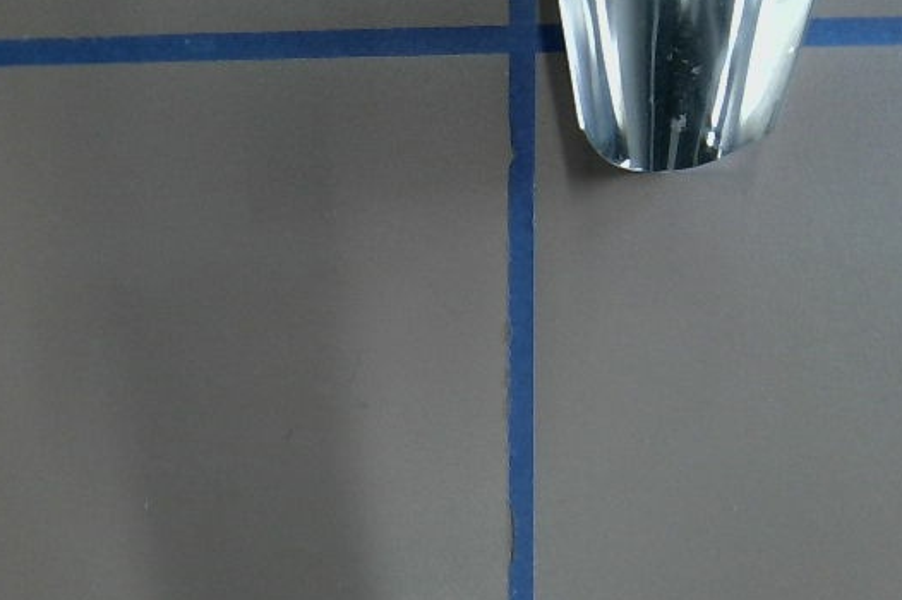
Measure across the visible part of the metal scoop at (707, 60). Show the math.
True size: about 7.9 cm
Endpoints: (570, 60), (794, 60)
Apparent size = 794 - 570 = 224 px
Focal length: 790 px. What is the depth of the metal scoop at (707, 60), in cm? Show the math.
Distance = focal length * true size / apparent size = 790 * 7.9 / 224 = 27.9 cm
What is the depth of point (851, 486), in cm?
31.6
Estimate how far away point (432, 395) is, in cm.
31.7
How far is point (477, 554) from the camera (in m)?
0.324
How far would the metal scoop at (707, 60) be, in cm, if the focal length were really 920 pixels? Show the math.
Distance = focal length * true size / apparent size = 920 * 7.9 / 224 = 32.4 cm
